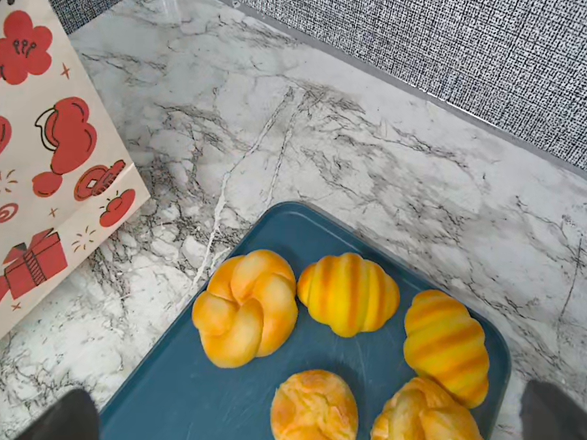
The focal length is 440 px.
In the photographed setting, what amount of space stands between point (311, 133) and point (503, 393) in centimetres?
32.7

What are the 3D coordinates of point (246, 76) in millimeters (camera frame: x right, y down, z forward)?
(-65, -188, 592)

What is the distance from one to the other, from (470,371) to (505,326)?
0.088m

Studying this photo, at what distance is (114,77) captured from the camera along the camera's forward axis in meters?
0.593

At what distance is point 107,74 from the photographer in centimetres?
59.5

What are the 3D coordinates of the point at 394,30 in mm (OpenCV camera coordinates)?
(139, -244, 569)

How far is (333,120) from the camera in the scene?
21.74 inches

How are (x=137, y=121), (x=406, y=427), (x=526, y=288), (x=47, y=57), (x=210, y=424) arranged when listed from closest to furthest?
1. (x=47, y=57)
2. (x=406, y=427)
3. (x=210, y=424)
4. (x=526, y=288)
5. (x=137, y=121)

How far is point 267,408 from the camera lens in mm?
389

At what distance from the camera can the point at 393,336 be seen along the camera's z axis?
0.416 meters

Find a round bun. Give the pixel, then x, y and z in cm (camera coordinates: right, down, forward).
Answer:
(313,418), at (1.6, 13.7, 34.9)

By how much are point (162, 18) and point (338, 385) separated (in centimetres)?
55.7

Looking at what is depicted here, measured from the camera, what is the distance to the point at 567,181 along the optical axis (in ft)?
1.655

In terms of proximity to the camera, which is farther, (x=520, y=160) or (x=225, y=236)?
(x=520, y=160)

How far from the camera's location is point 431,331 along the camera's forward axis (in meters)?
0.379

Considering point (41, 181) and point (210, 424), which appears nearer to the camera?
point (41, 181)

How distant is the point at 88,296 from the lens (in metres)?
0.445

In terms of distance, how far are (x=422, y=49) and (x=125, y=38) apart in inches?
16.87
